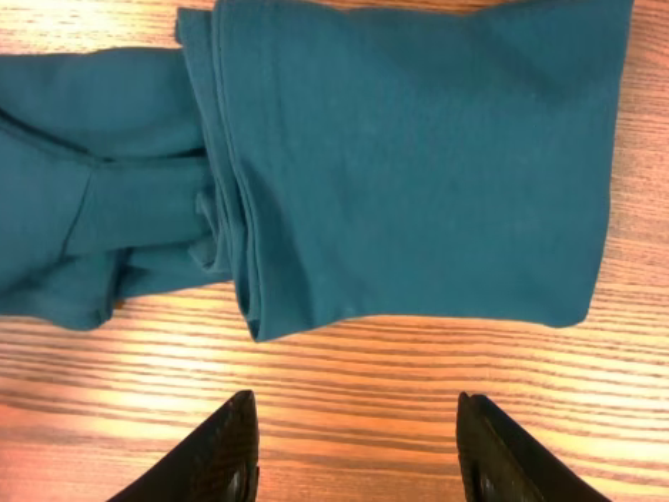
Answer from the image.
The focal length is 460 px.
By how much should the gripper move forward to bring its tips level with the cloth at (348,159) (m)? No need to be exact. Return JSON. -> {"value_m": 0.14}
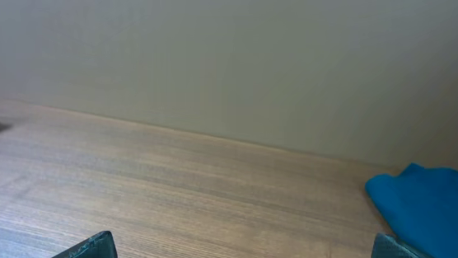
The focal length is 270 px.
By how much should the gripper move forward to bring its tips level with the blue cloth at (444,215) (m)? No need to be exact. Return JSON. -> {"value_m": 0.26}
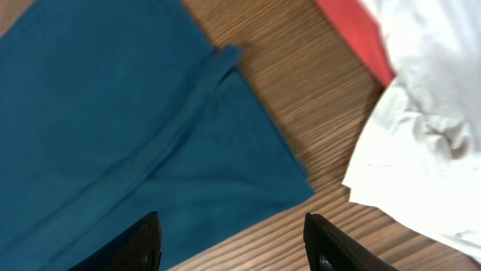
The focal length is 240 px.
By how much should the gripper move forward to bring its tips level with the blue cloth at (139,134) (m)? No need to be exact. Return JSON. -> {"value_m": 0.17}
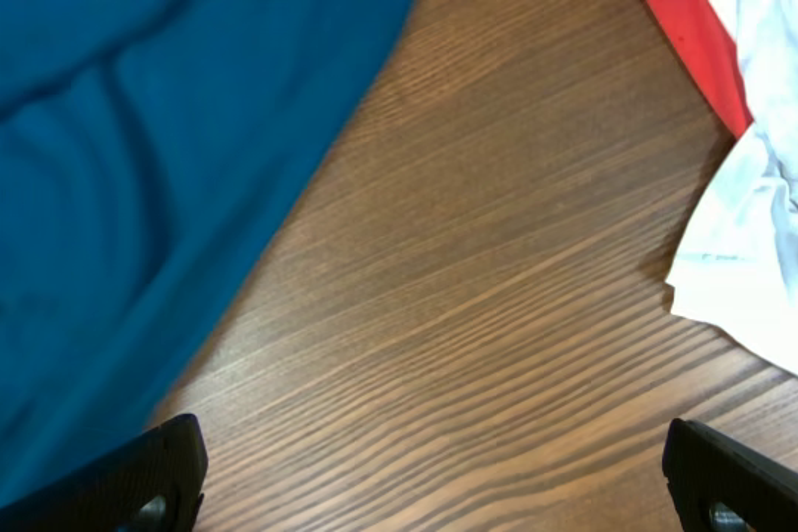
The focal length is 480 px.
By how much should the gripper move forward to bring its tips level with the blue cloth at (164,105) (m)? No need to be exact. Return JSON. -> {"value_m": 0.25}
